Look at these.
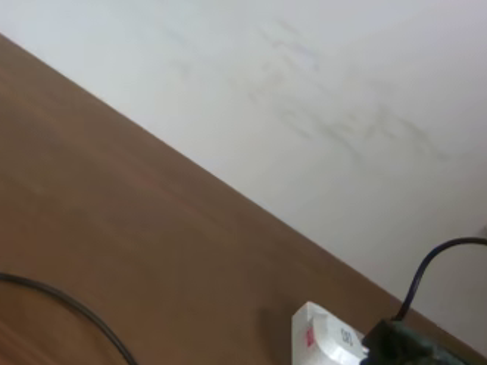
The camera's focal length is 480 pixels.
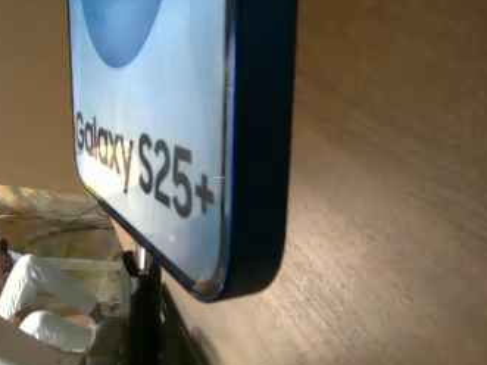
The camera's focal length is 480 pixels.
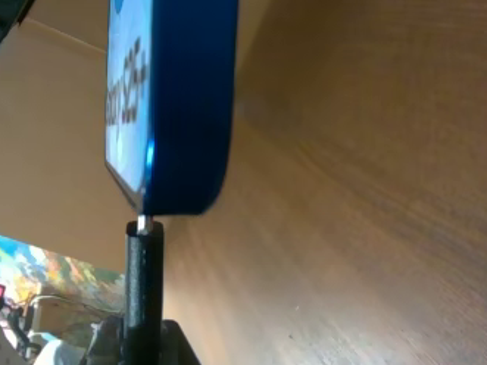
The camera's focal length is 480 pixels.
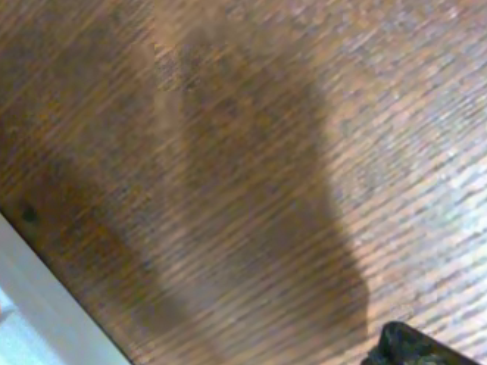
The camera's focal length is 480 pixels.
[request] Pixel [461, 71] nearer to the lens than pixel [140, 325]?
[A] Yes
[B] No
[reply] [A]
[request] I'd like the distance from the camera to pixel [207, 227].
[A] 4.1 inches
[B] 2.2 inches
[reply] [A]
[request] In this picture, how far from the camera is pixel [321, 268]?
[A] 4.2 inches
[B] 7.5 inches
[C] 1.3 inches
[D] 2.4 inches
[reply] [A]
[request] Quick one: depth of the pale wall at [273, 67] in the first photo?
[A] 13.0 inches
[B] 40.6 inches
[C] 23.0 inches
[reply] [C]
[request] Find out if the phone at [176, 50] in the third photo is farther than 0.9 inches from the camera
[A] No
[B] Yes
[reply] [B]
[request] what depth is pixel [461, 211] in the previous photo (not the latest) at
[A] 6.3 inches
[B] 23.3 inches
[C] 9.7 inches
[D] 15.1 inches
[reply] [D]
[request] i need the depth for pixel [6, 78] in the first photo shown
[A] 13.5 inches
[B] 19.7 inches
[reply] [B]
